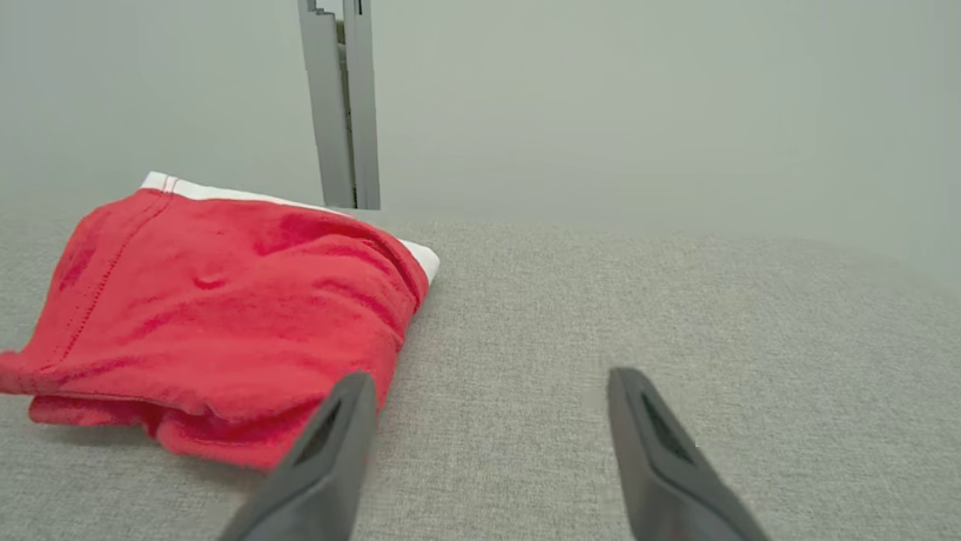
the red cloth near (227,300) how wide
A rough figure will do.
15 centimetres.
Looking at this photo, what's the depth of the red cloth near (227,300)? A rough figure will do.
25 centimetres.
